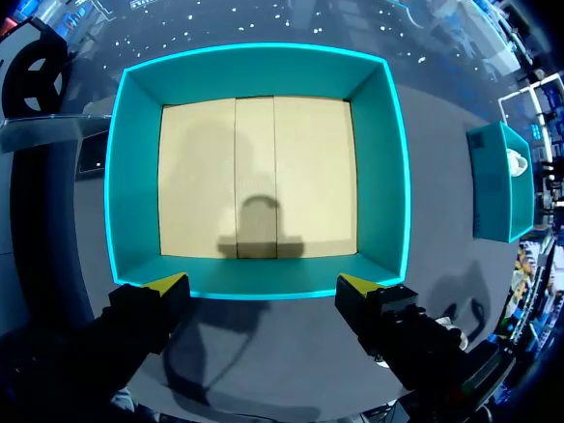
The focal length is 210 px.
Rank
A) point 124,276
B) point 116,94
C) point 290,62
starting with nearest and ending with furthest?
1. point 124,276
2. point 290,62
3. point 116,94

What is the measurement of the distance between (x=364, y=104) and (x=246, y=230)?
11.22 inches

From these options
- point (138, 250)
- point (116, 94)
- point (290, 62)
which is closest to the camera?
point (290, 62)

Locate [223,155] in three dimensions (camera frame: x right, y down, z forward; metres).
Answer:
(-0.097, -0.094, 0.321)

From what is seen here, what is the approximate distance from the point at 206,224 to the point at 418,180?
0.426 m

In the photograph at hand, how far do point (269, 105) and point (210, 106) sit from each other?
107mm

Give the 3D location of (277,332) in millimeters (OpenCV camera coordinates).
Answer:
(-6, 237, 349)

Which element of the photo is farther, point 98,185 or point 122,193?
point 98,185

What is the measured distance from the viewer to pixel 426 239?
0.369 m

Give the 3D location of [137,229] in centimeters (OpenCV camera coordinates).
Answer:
(-21.5, 2.9, 25.1)

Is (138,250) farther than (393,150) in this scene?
Yes

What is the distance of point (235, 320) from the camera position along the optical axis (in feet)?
1.120

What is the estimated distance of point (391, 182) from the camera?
0.238 meters

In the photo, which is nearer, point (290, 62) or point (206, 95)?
point (290, 62)

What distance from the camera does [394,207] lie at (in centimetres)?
23.5

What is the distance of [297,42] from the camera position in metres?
0.320

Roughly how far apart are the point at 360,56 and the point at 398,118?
9.8 centimetres

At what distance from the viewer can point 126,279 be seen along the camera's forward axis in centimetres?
19.0

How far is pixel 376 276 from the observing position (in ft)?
0.754

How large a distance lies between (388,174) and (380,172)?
2.2 centimetres

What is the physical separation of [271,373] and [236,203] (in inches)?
15.11

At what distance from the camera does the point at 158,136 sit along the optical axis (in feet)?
1.003

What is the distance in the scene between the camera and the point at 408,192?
0.211m
